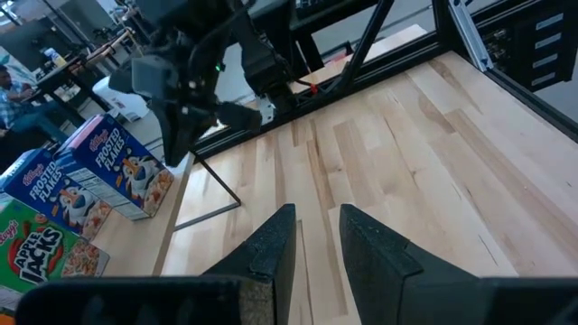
- Let me know the length of the blue cereal box at [103, 158].
- 128 mm.
- Estimate how far from the lens the blue cereal box at [103, 158] is.
- 332 mm.
- Edge to edge, how wide is the blue cereal box at [103, 158]?
- 78 mm.
